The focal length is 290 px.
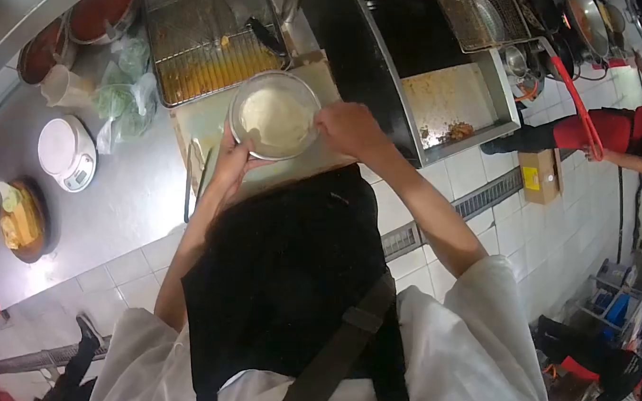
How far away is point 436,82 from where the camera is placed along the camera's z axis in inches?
29.10

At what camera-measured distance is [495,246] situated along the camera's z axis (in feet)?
5.722

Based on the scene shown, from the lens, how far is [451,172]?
164.8cm

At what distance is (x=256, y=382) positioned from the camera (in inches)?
7.42

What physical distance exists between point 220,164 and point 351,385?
39.8 centimetres

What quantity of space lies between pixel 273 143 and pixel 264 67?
0.173 meters

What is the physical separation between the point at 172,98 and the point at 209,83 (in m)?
0.087

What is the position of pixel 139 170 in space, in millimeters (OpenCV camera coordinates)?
(-412, -69, 570)

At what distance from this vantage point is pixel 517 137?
166.3cm

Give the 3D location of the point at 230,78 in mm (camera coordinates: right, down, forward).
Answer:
(-193, -266, 573)

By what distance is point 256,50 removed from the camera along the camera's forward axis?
574 mm

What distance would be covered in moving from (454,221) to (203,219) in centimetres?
39.8

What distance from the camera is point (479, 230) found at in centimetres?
174.9

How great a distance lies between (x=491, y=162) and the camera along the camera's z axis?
5.496 feet

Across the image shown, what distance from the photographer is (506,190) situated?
1756mm

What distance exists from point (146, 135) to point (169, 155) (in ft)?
0.243

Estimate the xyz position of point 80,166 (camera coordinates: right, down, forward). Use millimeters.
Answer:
(-560, -82, 508)
